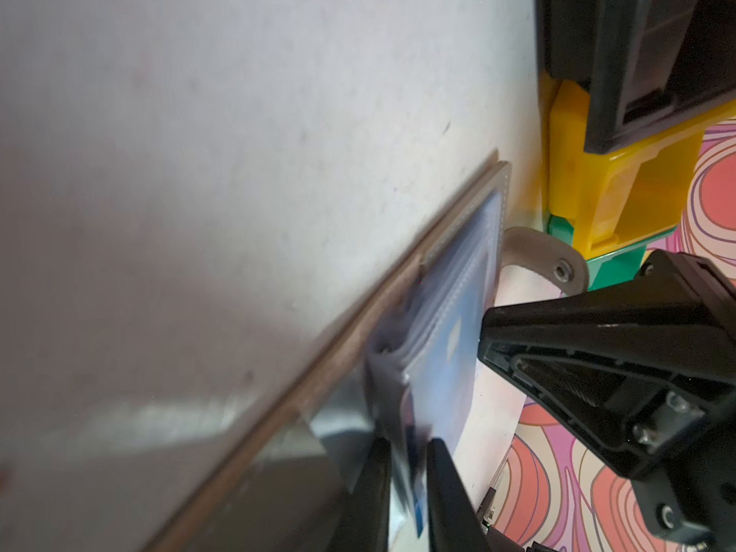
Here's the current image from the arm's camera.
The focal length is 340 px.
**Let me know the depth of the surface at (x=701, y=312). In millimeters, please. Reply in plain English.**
From the lens, the surface at (x=701, y=312) is about 115 mm away.

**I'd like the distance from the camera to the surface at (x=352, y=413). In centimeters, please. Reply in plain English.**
Seen from the camera, the surface at (x=352, y=413) lies at a depth of 8.4 cm.

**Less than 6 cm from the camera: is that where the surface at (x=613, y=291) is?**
nope

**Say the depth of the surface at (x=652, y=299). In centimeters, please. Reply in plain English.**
The depth of the surface at (x=652, y=299) is 12.1 cm.

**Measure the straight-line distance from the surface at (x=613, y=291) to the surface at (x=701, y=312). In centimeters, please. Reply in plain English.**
The 3D distance between the surface at (x=613, y=291) and the surface at (x=701, y=312) comes to 3.0 cm.

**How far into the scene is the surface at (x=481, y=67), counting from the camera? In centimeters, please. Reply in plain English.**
The range from the camera to the surface at (x=481, y=67) is 8.0 cm.

